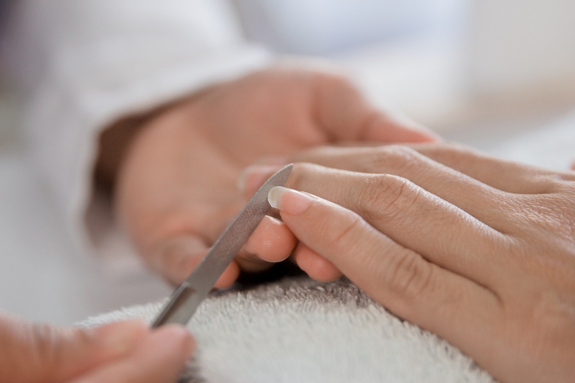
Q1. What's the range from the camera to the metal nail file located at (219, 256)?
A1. roughly 19.0 cm

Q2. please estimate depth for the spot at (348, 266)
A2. roughly 19.4 cm

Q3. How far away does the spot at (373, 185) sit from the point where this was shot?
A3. roughly 21.0 cm

